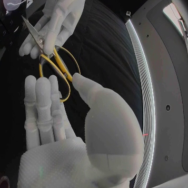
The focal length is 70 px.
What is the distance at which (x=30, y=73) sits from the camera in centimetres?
33.7

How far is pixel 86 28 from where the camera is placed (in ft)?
2.393

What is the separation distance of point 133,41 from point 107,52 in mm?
1378

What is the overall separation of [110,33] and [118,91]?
2.631ft

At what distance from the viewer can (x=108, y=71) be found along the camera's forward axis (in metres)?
0.789

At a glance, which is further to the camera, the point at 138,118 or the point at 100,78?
the point at 138,118

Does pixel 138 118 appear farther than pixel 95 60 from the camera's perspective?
Yes

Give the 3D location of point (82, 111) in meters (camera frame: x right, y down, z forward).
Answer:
(-0.083, 0.109, 0.527)

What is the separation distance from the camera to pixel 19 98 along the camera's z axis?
270 mm

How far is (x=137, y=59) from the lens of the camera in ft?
4.875

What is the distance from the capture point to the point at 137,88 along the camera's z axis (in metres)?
1.215

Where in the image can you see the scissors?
[56, 70]

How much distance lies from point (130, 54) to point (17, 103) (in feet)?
5.824

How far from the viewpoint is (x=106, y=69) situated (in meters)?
0.776

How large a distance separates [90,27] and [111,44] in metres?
0.348

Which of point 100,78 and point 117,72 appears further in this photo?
point 117,72

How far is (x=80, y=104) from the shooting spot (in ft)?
1.719

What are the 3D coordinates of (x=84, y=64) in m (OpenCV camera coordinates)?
(-0.082, -0.204, 0.604)
